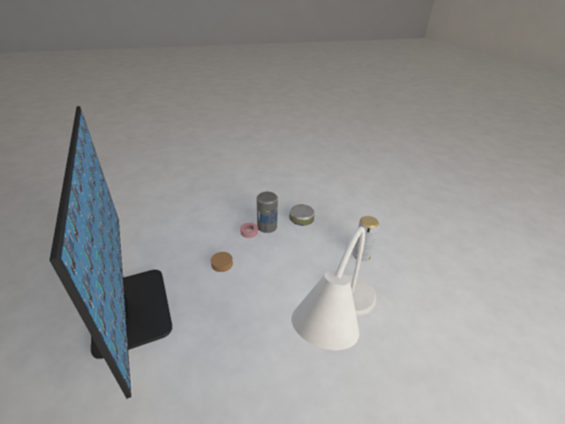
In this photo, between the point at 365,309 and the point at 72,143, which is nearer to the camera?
the point at 72,143

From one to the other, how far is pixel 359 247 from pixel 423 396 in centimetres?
31.6

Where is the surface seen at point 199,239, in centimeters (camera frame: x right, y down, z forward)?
(-25.5, 8.6, 99.9)

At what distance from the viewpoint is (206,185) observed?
125.0 centimetres

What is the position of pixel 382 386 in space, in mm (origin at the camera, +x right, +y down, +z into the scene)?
(204, 355, 658)

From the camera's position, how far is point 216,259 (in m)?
0.906

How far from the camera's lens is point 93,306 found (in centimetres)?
44.3

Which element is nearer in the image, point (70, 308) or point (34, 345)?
point (34, 345)

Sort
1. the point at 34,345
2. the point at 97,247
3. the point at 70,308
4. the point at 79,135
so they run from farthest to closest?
the point at 70,308 > the point at 34,345 > the point at 79,135 > the point at 97,247

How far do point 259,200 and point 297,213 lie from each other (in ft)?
0.513

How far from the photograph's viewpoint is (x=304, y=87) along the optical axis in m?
2.383

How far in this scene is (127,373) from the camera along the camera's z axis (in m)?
0.556

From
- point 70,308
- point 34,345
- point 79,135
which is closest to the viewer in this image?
point 79,135

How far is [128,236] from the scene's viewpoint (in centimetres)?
100.3

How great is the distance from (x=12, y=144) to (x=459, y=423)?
6.352 ft

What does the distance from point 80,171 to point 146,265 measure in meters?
0.403

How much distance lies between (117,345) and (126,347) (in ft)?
0.250

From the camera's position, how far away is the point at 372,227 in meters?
0.864

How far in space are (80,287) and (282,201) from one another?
82.2 cm

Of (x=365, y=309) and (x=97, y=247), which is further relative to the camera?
(x=365, y=309)

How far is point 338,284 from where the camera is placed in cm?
48.9

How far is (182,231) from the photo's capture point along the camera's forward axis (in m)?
1.027

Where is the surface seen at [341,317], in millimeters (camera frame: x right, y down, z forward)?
(89, 159, 489)
